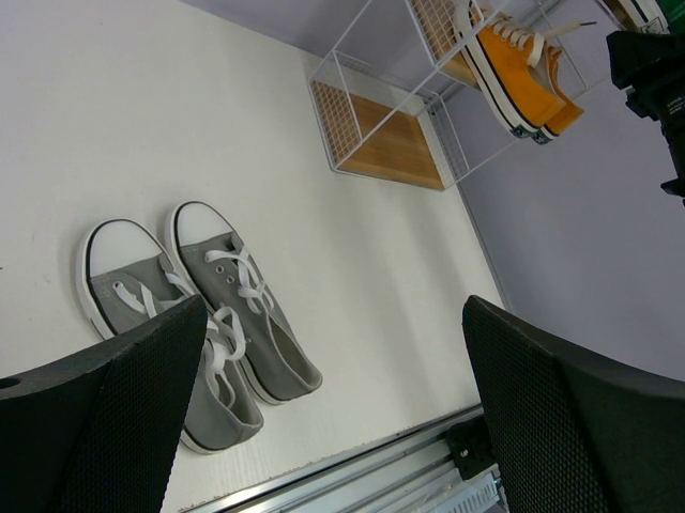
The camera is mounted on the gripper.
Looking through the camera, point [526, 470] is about 0.103 m away.
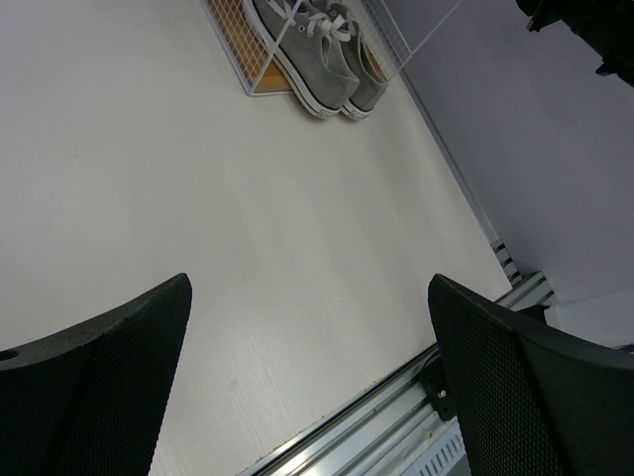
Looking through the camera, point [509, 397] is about 0.091 m away.
